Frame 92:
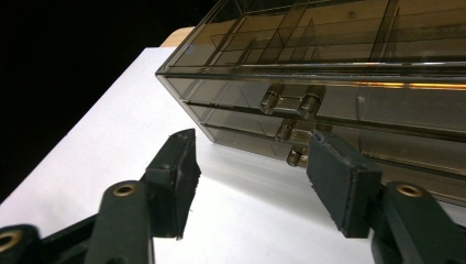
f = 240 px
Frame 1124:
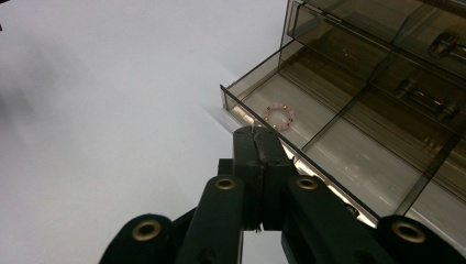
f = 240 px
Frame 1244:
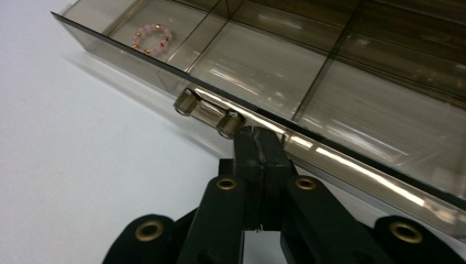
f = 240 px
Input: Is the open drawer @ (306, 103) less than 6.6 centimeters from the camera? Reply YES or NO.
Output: NO.
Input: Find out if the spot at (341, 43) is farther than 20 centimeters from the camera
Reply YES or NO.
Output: NO.
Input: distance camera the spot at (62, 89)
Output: 15.4 centimeters.
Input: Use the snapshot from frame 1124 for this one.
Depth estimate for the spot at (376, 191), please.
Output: 17.1 centimeters.
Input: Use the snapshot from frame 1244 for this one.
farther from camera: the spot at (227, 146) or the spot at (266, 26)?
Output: The spot at (266, 26).
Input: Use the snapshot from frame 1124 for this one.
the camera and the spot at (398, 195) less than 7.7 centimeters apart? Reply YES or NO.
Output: NO.
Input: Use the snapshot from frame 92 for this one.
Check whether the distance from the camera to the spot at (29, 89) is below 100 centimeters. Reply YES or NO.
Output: YES.
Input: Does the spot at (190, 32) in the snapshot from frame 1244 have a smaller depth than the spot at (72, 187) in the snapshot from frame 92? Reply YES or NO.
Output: YES.
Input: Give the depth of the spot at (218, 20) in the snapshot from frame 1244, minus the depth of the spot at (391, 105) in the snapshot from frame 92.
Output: 5.2 centimeters.
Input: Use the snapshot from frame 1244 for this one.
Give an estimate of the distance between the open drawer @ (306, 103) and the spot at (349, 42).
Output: 4.9 centimeters.
